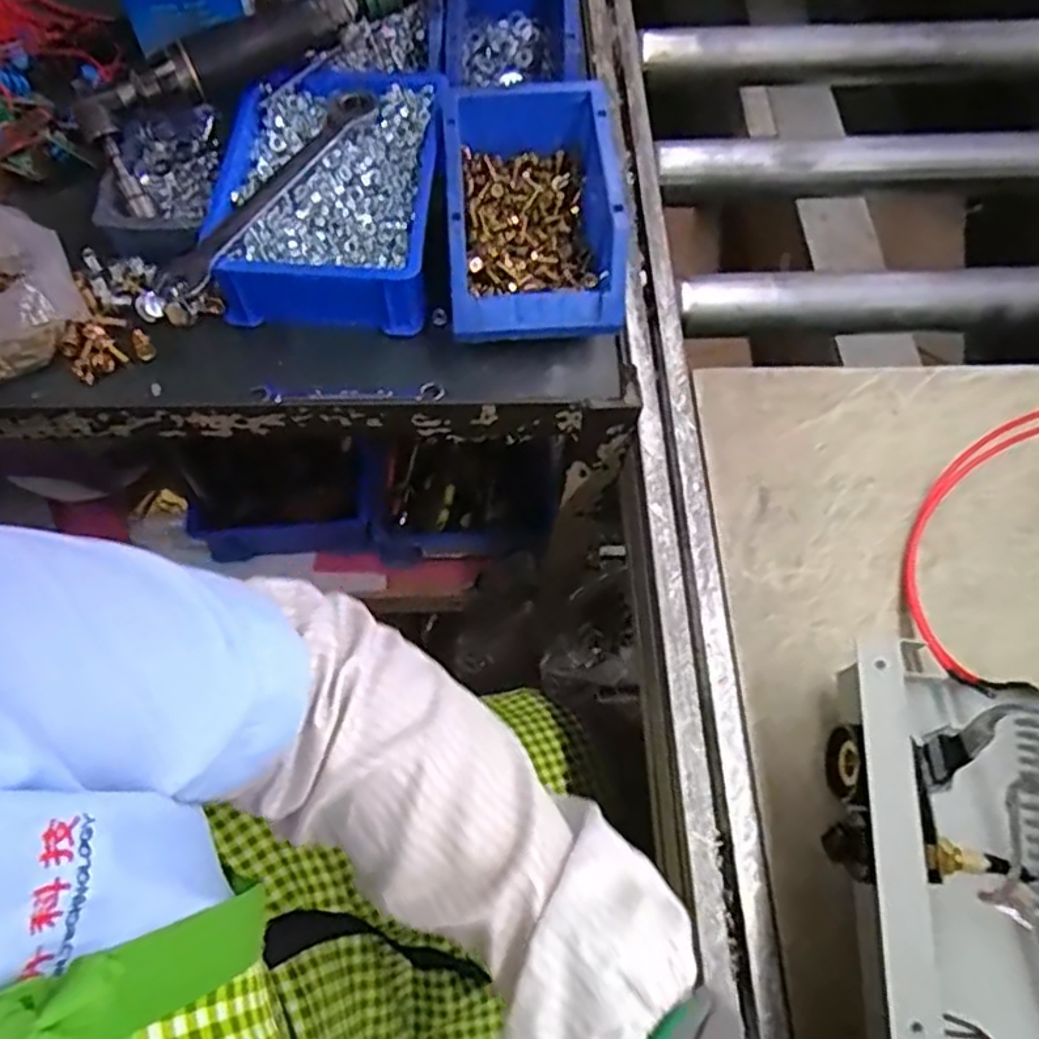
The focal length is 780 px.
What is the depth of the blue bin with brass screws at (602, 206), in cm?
54.2
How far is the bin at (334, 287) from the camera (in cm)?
56.5
